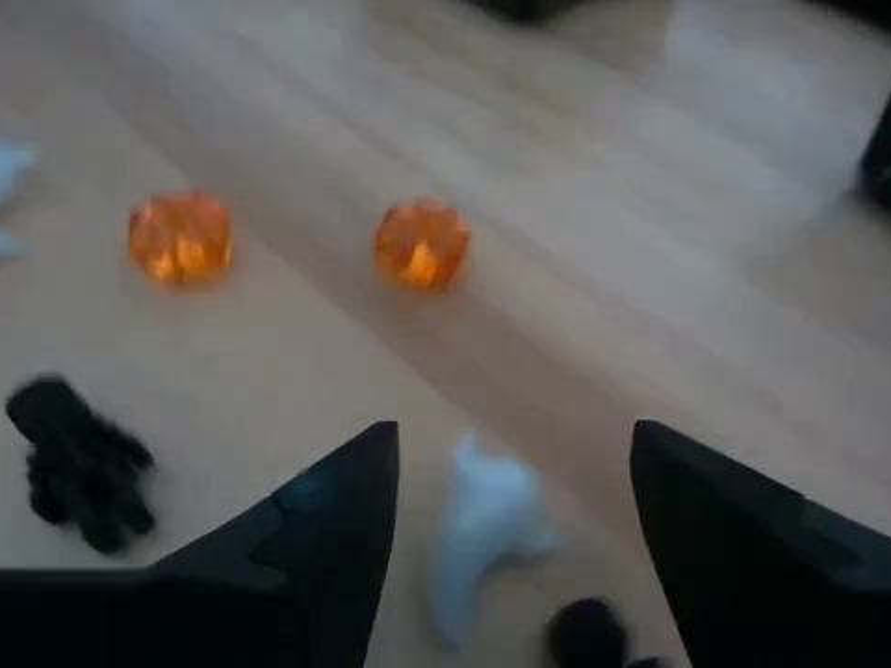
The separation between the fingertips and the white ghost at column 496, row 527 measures 0.7in.
